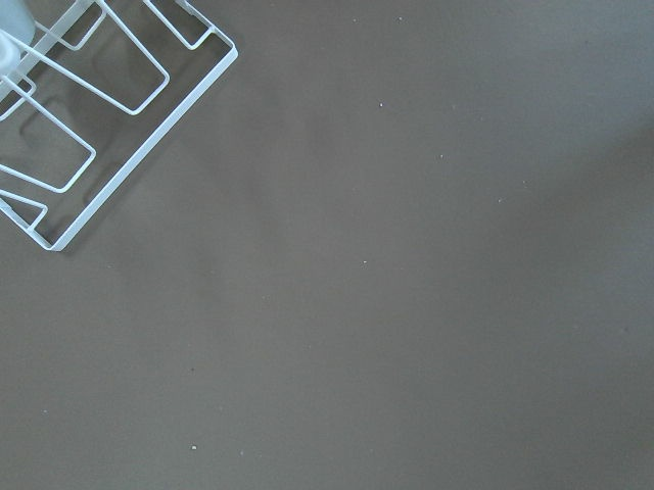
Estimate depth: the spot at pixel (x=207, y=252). The camera is 39.1 cm from the spot at pixel (x=207, y=252).
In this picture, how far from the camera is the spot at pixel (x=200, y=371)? The depth is 38.5 cm.
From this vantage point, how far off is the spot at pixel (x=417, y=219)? Roughly 39.1 cm.
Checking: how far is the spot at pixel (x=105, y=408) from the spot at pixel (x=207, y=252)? It's about 15.0 cm.
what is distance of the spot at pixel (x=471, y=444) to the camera It's about 37.7 cm away.
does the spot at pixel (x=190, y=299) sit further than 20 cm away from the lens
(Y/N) Y
